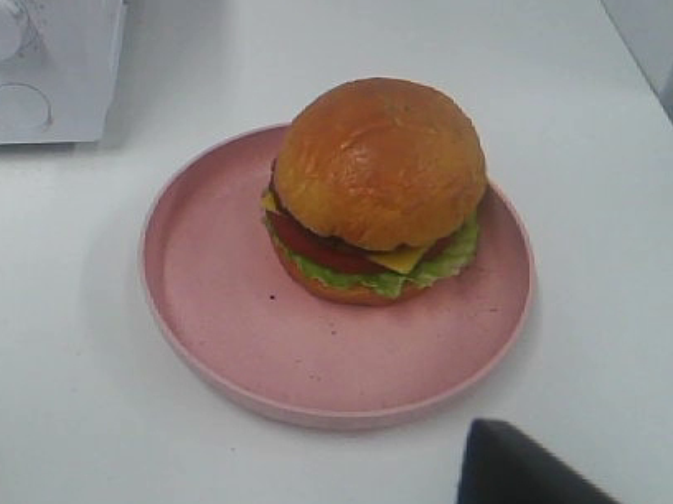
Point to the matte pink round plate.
[223, 320]
